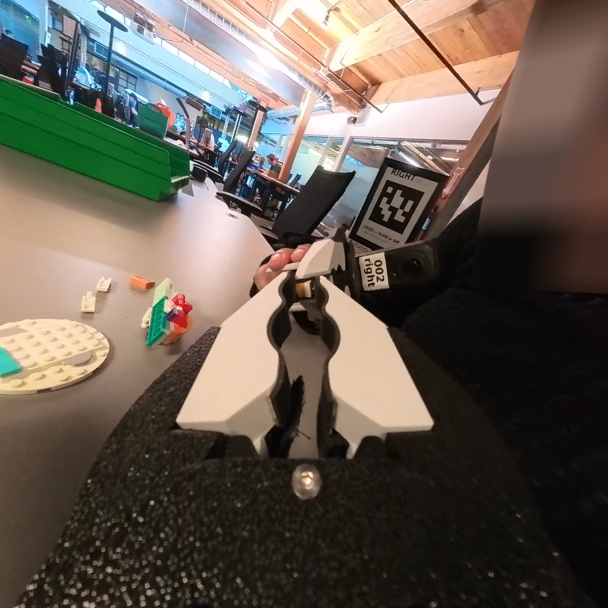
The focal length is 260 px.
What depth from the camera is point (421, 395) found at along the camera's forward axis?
0.071 meters

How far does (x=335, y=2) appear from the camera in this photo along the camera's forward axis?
3.893m

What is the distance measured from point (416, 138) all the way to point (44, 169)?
550.8 centimetres

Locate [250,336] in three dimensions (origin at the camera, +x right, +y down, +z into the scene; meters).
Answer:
(-0.019, 0.012, 0.090)

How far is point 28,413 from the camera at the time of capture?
0.426ft

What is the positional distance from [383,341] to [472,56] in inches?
224.51

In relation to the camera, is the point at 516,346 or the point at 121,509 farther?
the point at 516,346

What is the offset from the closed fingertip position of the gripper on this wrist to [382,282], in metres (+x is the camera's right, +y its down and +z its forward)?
(0.084, -0.008, 0.124)

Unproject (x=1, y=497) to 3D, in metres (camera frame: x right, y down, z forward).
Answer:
(-0.121, 0.077, 0.102)

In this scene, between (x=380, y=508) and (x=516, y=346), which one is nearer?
(x=380, y=508)

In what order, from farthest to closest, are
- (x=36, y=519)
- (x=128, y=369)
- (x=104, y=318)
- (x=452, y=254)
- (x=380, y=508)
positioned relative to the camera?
1. (x=452, y=254)
2. (x=104, y=318)
3. (x=128, y=369)
4. (x=36, y=519)
5. (x=380, y=508)

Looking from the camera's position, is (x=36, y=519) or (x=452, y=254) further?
(x=452, y=254)

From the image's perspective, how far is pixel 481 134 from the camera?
2.216 metres

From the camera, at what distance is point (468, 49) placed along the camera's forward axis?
363.4cm

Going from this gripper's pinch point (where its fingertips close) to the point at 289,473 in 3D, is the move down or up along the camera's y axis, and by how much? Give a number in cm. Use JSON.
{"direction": "down", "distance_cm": 4.9}

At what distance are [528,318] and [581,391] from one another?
65 millimetres

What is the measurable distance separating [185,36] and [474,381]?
283.28 inches

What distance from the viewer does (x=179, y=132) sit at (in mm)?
4284

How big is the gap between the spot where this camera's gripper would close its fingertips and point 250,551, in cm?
12.4

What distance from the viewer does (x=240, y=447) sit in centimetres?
5.8

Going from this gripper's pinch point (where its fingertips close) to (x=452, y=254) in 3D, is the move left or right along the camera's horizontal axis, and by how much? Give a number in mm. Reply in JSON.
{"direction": "right", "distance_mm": 185}

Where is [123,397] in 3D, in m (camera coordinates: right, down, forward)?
(-0.111, 0.057, 0.157)

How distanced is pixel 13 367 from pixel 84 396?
0.118ft

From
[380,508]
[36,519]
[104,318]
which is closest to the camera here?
[380,508]

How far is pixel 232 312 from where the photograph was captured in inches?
11.43

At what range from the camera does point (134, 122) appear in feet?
14.476

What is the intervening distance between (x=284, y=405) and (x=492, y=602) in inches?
6.92
